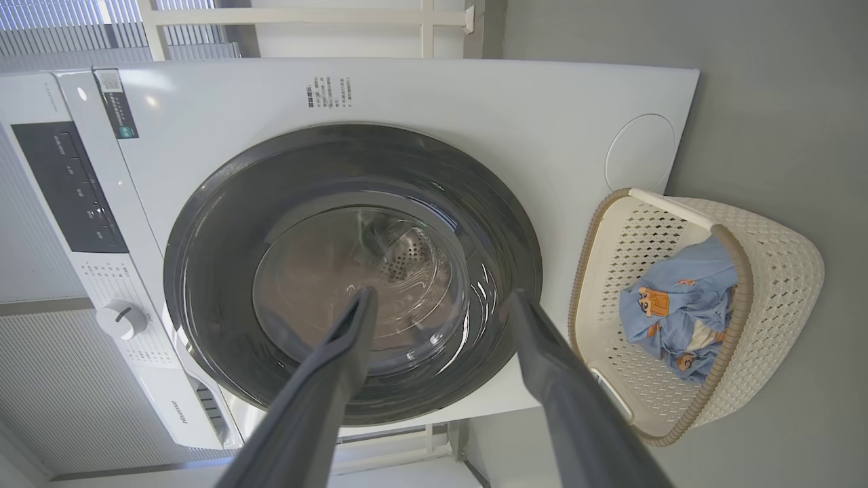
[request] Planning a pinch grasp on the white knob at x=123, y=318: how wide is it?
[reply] 0.053 m
